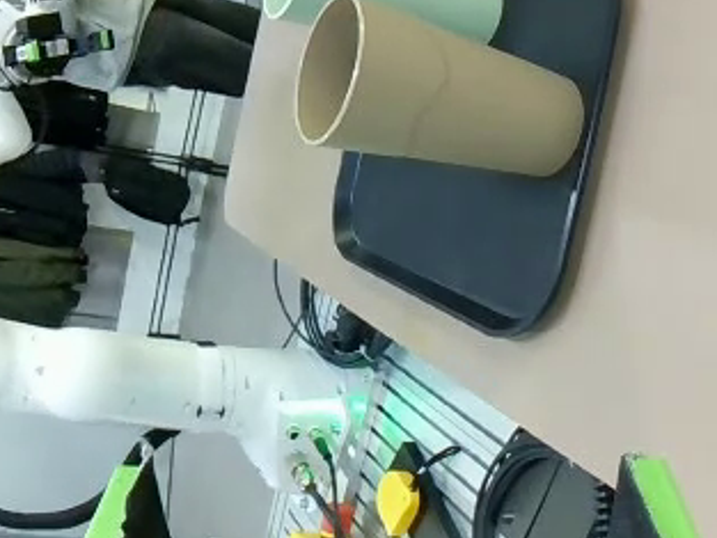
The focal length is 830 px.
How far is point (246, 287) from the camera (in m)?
3.610
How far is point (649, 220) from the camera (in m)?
0.435
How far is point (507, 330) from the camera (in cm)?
51.1
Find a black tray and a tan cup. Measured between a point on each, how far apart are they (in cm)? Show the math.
Black tray: at (473, 239), depth ≈ 58.5 cm
Tan cup: at (392, 85), depth ≈ 42.2 cm
Gap in the image plane ≈ 9.8 cm
Depth gap = 58.5 - 42.2 = 16.3 cm
Straight-line distance = sqrt(gap in the image plane^2 + depth gap^2) = sqrt(9.8^2 + 16.3^2) = 19.0 cm
